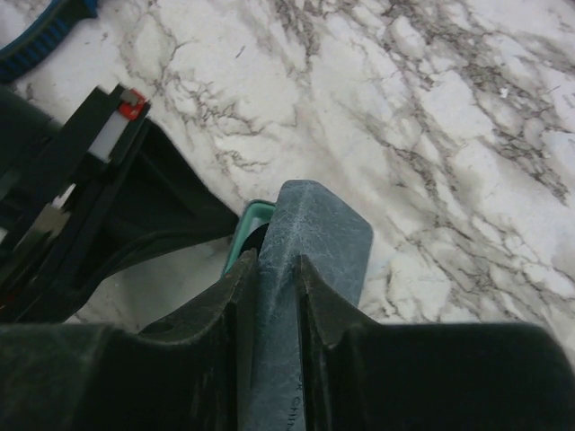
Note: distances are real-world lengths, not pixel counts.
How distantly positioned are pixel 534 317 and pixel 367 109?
0.17 meters

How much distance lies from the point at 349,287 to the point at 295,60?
0.18 meters

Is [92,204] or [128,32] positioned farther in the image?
[128,32]

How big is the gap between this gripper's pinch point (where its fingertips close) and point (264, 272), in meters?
0.006

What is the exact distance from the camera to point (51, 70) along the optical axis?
0.26 meters

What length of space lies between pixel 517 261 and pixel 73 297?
0.806 feet

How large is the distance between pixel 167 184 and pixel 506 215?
215mm

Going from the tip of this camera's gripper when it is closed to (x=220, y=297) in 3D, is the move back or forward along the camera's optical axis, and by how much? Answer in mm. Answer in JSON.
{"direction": "back", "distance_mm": 52}

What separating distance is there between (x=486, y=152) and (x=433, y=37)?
0.334ft

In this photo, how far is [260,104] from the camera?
25.3cm

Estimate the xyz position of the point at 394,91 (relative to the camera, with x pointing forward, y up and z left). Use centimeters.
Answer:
(25.8, 9.4, -7.7)

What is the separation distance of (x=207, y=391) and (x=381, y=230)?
176 mm

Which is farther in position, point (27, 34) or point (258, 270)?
point (27, 34)

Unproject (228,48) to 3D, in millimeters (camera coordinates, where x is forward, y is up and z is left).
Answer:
(265, 129, 47)

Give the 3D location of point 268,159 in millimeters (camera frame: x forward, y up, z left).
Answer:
(241, 40, 15)

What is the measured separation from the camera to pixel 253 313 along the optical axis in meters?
0.14

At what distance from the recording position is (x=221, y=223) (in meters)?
0.20

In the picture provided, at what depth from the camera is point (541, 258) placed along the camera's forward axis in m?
0.23

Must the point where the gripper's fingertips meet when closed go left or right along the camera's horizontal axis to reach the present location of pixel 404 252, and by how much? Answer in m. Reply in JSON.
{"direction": "right", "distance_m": 0.079}

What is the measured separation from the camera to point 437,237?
23.0 centimetres

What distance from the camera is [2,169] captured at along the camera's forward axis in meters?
0.11

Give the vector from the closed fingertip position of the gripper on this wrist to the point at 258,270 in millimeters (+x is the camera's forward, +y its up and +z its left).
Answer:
(1, -3, 8)

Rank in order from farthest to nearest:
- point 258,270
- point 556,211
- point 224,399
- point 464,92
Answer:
point 464,92 → point 556,211 → point 258,270 → point 224,399

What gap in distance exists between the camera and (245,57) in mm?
263

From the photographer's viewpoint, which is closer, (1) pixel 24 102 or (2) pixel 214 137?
(1) pixel 24 102

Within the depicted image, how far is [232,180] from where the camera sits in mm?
236

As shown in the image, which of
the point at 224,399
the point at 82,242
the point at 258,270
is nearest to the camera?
the point at 224,399
